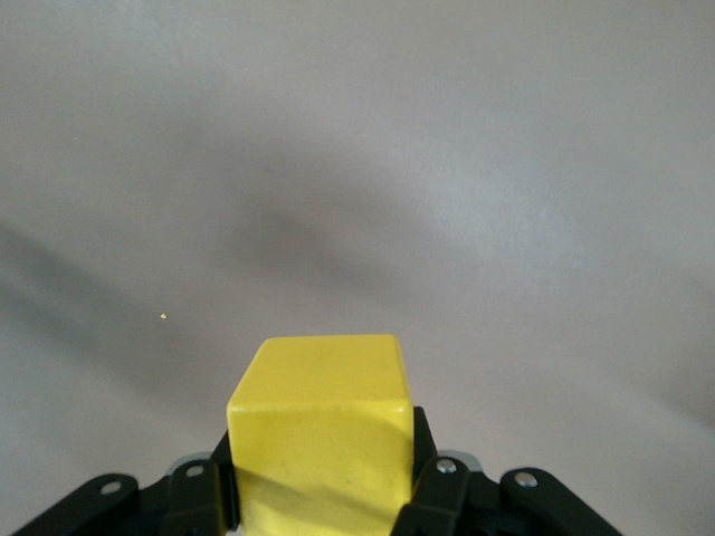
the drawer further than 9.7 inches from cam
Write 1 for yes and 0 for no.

not visible

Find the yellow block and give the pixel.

[320, 429]

